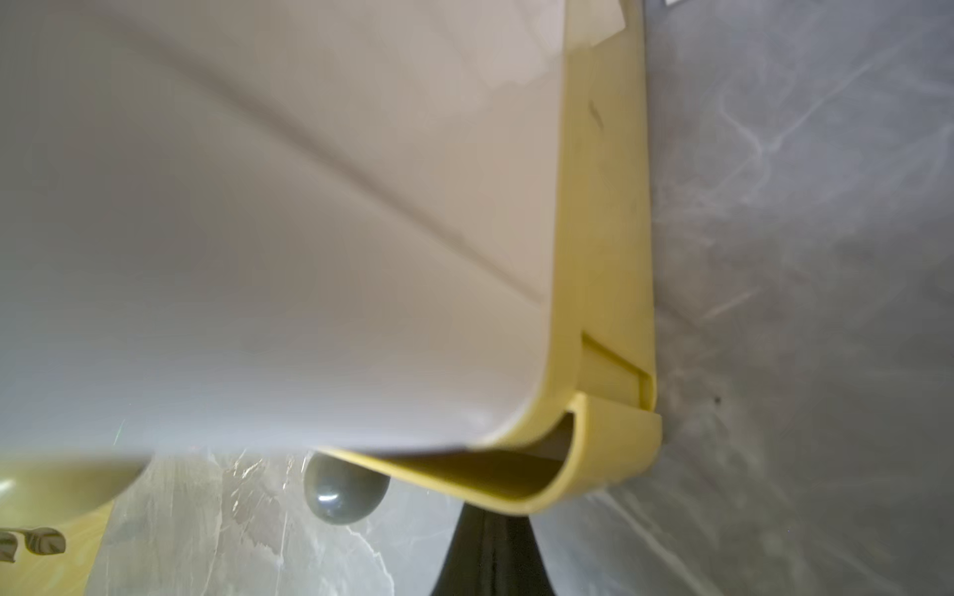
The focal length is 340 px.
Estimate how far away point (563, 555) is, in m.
0.11
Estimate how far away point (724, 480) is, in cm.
9.0
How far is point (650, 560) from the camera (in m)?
0.09
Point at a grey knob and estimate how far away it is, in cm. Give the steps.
Pixel: (346, 489)
Edges: (304, 481), (377, 505)
Span in pixels = √((377 - 304)² + (505 - 481)²) = 77 px
Actual span ≈ 2.7 cm
Depth = focal length · actual span / span in pixels = 340 · 2.7 / 77 = 11.9 cm
